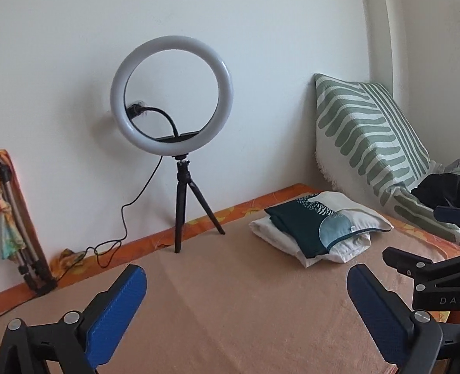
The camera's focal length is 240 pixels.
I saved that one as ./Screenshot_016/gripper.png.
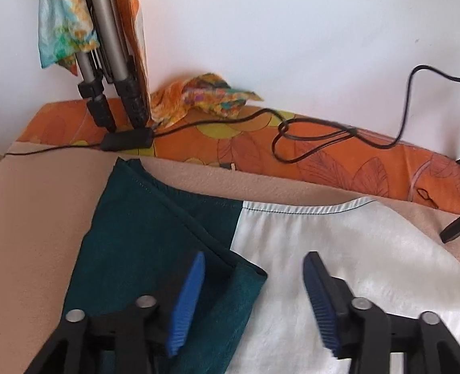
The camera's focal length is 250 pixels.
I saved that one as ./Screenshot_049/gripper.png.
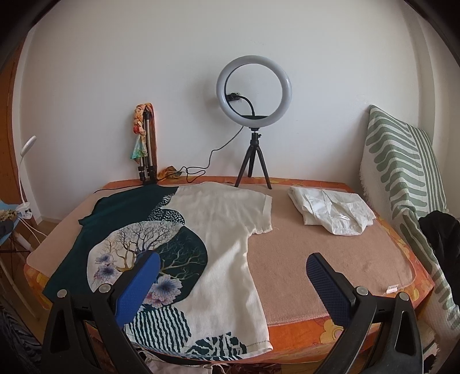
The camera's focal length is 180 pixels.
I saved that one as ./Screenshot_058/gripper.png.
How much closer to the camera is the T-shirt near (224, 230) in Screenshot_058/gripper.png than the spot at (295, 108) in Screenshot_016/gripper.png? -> 0.337 m
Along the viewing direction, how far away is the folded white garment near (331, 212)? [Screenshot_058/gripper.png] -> 0.411 m
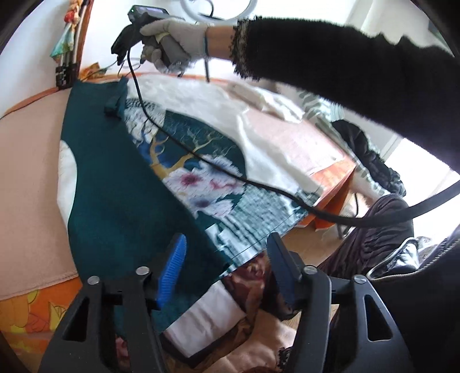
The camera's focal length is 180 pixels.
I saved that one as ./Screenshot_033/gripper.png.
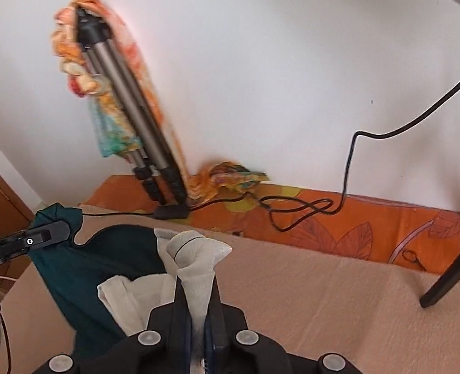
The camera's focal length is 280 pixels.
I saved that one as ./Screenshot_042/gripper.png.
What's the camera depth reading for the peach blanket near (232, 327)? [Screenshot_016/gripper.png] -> 0.303 m
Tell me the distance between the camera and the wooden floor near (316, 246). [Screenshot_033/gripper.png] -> 0.654 m
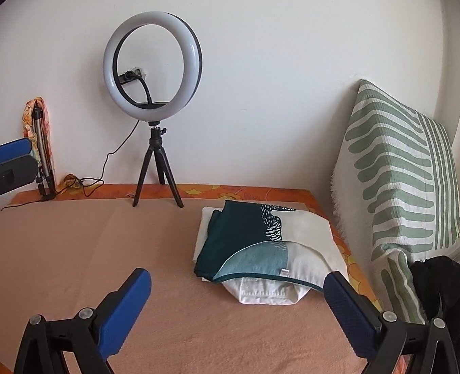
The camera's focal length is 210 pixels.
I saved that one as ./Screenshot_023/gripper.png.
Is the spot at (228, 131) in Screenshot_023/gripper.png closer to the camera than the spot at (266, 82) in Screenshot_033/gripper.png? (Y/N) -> Y
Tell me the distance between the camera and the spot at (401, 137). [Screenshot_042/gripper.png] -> 0.215 m
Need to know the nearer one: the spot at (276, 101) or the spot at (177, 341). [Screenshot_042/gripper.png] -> the spot at (177, 341)
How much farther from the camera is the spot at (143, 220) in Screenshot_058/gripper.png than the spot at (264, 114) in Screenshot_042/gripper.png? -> 0.123 m
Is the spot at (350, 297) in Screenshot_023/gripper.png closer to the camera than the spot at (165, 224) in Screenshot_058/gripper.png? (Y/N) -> Y
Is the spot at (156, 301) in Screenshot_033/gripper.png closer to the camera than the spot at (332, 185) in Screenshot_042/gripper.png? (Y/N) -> Y
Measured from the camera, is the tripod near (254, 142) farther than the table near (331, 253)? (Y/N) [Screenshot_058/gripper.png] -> Y
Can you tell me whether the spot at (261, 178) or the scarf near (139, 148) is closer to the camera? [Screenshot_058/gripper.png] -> the scarf near (139, 148)
